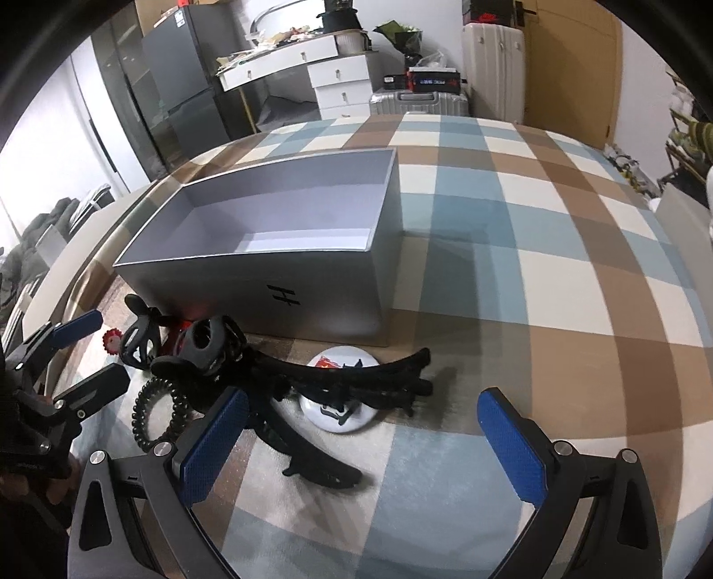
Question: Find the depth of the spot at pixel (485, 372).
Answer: 12.3 centimeters

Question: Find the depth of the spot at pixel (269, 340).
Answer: 15.3 centimeters

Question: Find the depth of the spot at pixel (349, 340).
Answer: 13.9 centimeters

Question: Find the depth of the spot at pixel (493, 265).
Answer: 16.3 centimeters

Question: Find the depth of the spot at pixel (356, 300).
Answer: 11.2 centimeters

